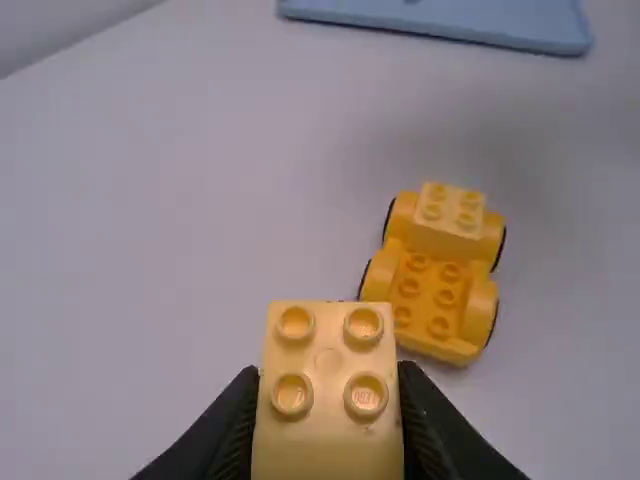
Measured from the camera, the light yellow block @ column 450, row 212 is 18.8 centimetres away.
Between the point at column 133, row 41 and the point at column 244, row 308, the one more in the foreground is the point at column 244, row 308.
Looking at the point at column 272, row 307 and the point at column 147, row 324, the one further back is the point at column 147, row 324.
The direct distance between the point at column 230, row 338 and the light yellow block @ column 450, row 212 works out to 12.0 centimetres.
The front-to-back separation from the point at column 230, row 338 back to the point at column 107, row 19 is 29.0 centimetres.
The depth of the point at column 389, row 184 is 26.5 centimetres.
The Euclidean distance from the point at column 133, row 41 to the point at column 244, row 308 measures 38.8 centimetres.
